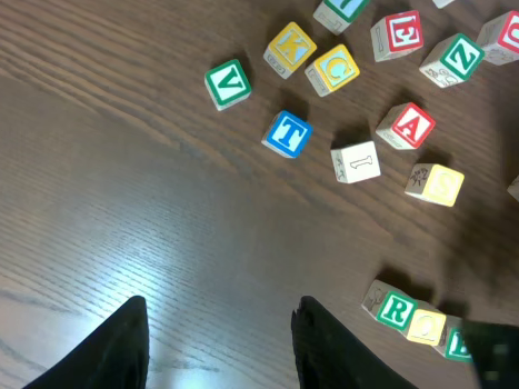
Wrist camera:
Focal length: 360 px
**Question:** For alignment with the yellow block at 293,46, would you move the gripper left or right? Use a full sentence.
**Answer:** The yellow block at 293,46 is positioned to the gripper's right.

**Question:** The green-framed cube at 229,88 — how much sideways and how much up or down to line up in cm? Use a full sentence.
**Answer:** Pointing the fingers straight at the green-framed cube at 229,88 calls for a shift of 0.9 cm to the right and 1.6 cm up.

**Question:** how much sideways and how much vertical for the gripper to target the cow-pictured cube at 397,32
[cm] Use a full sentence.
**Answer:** Aiming the tool tip at the cow-pictured cube at 397,32 without moving forward requires 14.7 cm to the right and 5.8 cm up.

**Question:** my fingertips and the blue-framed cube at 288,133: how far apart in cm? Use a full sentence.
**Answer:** The straight-line distance between the gripper tips and the blue-framed cube at 288,133 is 22.7 cm.

